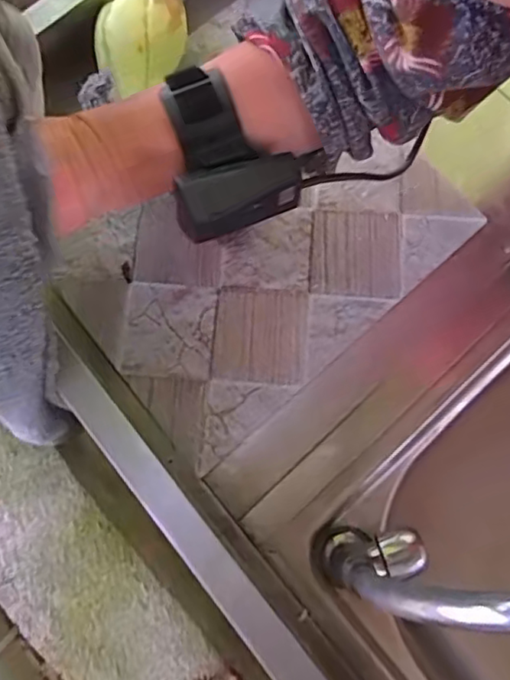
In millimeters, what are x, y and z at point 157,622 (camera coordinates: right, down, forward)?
(-74, 208, 513)

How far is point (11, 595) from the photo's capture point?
0.52 metres

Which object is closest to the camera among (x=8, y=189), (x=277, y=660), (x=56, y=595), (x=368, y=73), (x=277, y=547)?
(x=8, y=189)

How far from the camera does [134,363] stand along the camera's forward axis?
1.569 ft

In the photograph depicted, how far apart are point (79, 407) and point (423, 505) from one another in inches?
15.28

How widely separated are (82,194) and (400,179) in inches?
10.75

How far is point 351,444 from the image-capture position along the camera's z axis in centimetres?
47.4

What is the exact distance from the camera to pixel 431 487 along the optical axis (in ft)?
2.15

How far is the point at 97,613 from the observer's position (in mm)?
516

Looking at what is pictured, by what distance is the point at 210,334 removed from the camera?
479mm

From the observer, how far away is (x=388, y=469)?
1.583ft

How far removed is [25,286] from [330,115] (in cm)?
18.3

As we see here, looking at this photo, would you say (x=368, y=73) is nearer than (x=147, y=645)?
Yes

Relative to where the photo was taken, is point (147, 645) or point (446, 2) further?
point (147, 645)

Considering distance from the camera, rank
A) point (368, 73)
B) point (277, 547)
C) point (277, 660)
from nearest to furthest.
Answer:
point (368, 73) < point (277, 660) < point (277, 547)

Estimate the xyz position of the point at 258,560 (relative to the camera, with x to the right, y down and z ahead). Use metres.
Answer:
(0.003, 0.150, 0.469)

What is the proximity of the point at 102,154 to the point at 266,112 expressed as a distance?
92mm

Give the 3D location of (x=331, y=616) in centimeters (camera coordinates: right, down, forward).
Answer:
(5.3, 18.7, 46.9)

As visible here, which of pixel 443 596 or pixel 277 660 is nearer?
pixel 443 596

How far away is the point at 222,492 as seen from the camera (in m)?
0.47

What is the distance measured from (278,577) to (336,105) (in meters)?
0.33

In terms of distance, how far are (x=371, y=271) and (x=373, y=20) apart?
0.750ft

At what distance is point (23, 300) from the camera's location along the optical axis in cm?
31.7
